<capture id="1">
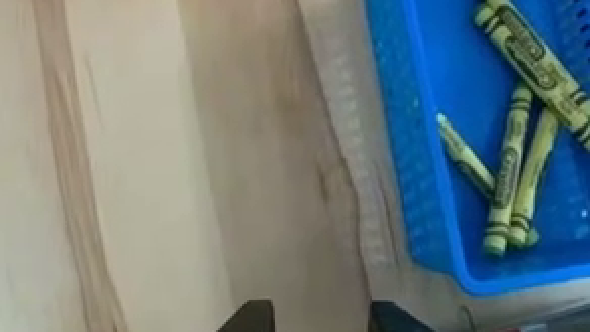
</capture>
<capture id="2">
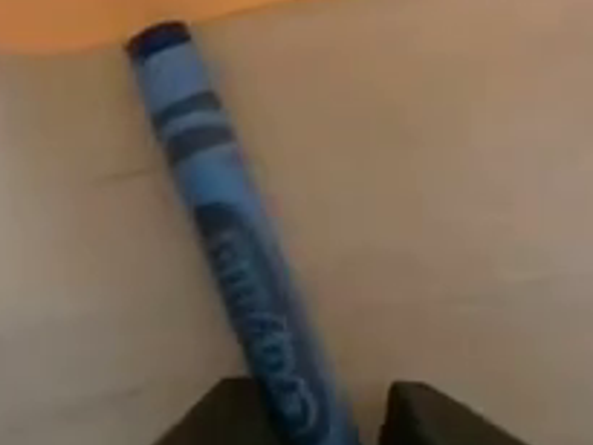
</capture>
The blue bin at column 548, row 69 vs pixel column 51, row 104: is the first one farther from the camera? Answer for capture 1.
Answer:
Yes
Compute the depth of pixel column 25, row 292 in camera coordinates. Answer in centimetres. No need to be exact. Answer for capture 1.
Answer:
23 cm
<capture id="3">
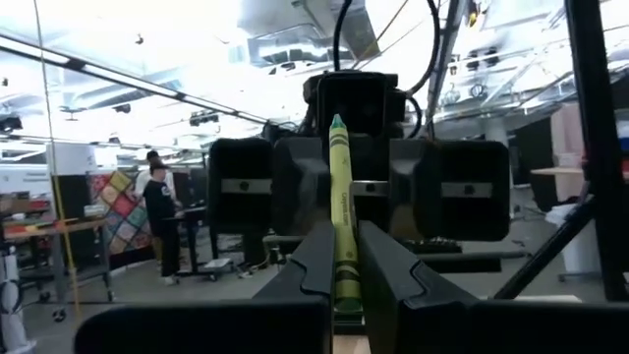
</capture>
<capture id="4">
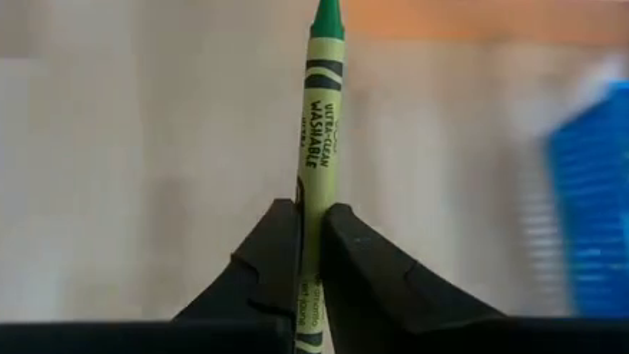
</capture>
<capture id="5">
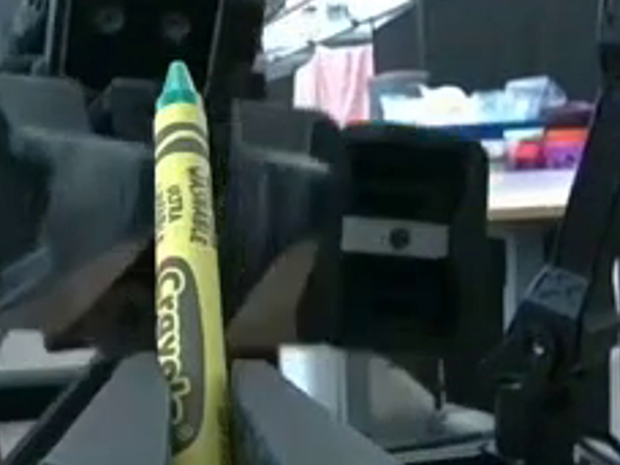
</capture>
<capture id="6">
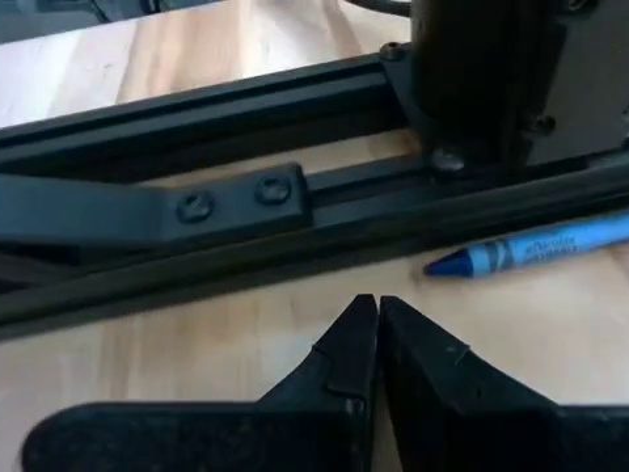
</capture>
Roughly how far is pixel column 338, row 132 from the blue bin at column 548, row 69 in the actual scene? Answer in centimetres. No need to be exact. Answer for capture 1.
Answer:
9 cm
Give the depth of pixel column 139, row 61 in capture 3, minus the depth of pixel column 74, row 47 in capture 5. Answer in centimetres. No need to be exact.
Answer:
362 cm
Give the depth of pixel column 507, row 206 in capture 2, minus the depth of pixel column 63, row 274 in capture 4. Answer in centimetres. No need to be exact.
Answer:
-10 cm
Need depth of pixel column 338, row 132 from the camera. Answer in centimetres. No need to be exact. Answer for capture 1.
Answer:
27 cm
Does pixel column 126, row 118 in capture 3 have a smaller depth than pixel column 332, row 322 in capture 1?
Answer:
No
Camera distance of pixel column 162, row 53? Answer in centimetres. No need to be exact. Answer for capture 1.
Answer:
26 cm
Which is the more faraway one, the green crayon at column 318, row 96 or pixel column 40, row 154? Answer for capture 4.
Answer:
Pixel column 40, row 154
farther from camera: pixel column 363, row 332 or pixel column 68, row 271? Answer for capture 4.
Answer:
Pixel column 68, row 271
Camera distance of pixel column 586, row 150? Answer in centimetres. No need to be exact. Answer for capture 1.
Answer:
28 cm
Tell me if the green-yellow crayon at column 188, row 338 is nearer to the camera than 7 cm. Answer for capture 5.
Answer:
No
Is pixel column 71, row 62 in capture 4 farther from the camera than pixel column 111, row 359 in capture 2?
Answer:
Yes
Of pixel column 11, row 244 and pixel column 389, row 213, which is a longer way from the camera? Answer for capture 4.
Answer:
Pixel column 389, row 213
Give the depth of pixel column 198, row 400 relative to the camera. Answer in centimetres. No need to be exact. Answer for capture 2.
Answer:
11 cm
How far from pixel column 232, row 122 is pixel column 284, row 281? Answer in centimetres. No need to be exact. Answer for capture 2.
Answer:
2 cm
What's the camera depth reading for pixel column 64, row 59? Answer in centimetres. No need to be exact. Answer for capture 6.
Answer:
22 cm
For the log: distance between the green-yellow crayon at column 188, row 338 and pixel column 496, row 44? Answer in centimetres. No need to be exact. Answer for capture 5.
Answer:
347 cm
